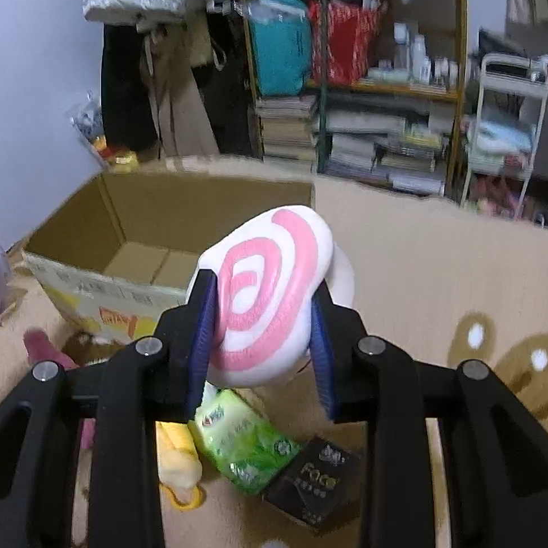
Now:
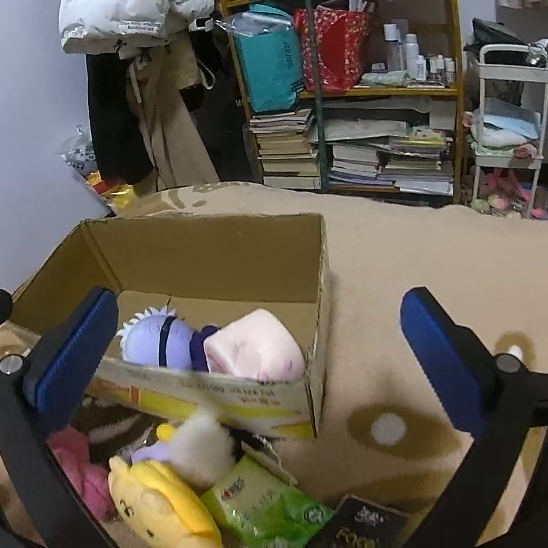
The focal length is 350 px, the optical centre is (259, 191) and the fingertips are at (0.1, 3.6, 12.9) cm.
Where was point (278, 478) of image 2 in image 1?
[253, 410]
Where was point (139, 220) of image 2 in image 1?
[153, 174]
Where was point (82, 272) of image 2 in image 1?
[94, 219]
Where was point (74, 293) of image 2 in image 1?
[86, 238]
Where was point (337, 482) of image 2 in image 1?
[306, 420]
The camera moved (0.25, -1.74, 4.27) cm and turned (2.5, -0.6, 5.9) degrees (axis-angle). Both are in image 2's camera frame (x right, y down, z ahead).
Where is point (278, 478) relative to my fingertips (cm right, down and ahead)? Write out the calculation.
In image 1: (253, 410)
Lens distortion: too large to triangulate
Estimated depth ≈ 16.8 cm
Right of the camera ≈ 1.2 cm
Down from the camera ≈ 18.5 cm
Offset = (right, down, depth) - fingertips = (1.2, 18.5, 16.8) - (0.1, 3.6, 12.9) = (1.1, 14.9, 3.9) cm
Between the fingers? no
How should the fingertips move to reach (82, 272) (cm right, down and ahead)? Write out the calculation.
In image 1: (94, 219)
Lens distortion: too large to triangulate
Estimated depth ≈ 32.1 cm
Right of the camera ≈ -18.2 cm
Down from the camera ≈ 8.3 cm
Offset = (right, down, depth) - fingertips = (-18.2, 8.3, 32.1) - (0.1, 3.6, 12.9) = (-18.3, 4.7, 19.2) cm
Between the fingers? no
